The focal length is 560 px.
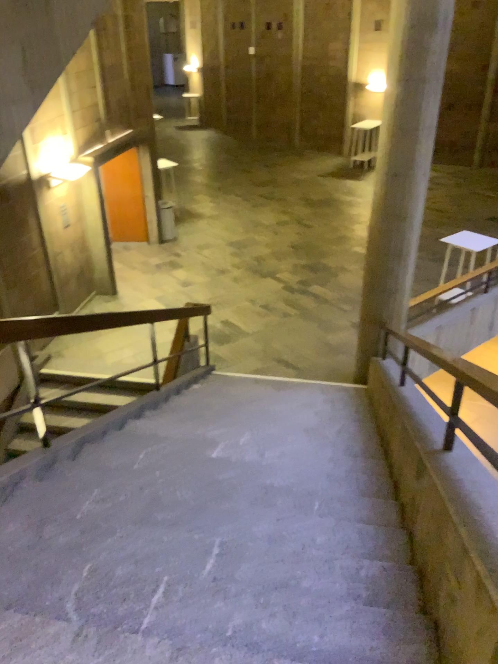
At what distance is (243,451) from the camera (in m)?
3.63

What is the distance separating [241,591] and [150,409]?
271cm

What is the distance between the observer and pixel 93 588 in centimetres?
194

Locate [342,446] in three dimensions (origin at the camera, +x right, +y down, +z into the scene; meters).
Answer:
(0.66, 0.84, 3.87)

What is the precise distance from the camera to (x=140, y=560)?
7.04ft

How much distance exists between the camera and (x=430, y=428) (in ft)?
9.62

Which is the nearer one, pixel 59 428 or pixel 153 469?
pixel 153 469

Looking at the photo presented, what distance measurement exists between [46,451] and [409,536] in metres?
1.97

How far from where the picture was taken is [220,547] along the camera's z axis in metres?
2.30

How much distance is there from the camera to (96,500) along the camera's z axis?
2.67 m

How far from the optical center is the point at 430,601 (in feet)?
6.05

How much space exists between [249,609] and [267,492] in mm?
1058

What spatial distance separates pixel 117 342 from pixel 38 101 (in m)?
1.73

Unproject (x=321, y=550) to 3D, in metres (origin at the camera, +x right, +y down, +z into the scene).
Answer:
(0.31, 0.94, 2.32)

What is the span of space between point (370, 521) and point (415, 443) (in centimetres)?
42

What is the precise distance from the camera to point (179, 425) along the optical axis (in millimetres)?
4184

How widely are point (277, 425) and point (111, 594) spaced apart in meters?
2.52

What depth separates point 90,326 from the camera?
325 centimetres

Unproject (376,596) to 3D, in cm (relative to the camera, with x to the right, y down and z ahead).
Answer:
(46, 97, 198)
